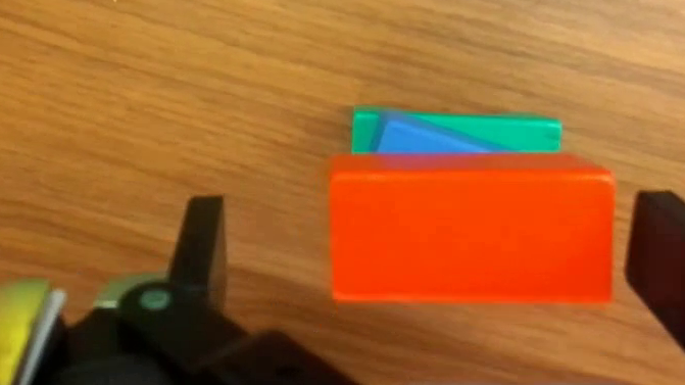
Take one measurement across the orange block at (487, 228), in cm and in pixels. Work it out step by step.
Actual size ≈ 5.8 cm
Edge pixels: (329, 228), (613, 228)
Size in the image = 613 - 329 = 284 px
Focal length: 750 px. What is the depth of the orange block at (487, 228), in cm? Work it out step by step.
Distance = focal length × actual size / size in the image = 750 × 5.8 / 284 = 15.3 cm
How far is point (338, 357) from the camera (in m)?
0.265
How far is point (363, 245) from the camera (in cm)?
15.8
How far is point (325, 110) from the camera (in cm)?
25.3
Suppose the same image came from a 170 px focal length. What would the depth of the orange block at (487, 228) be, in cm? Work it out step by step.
Distance = focal length × actual size / size in the image = 170 × 5.8 / 284 = 3.5 cm
